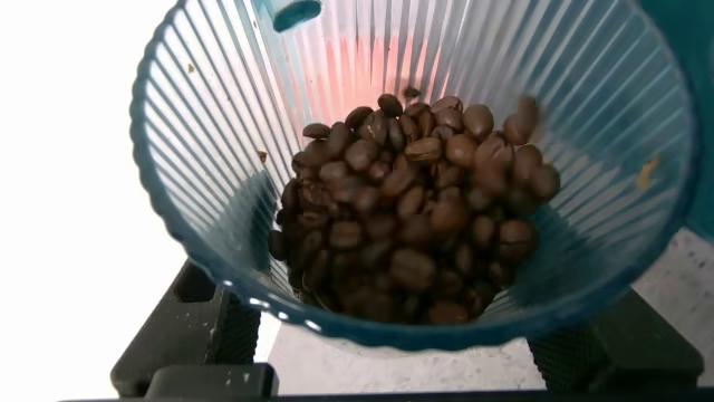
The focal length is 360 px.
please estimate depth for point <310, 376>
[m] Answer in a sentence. The camera sees point <310, 376> at a depth of 0.568 m.
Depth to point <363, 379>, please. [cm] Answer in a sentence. Measured from the camera, point <363, 379> is 42.4 cm away.
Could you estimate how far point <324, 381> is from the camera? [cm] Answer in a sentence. The z-distance from the camera to point <324, 381> is 52.1 cm.
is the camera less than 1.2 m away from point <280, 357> yes
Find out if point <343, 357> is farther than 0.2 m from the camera yes
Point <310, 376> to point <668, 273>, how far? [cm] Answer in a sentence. Point <310, 376> and point <668, 273> sit about 51.2 cm from each other.
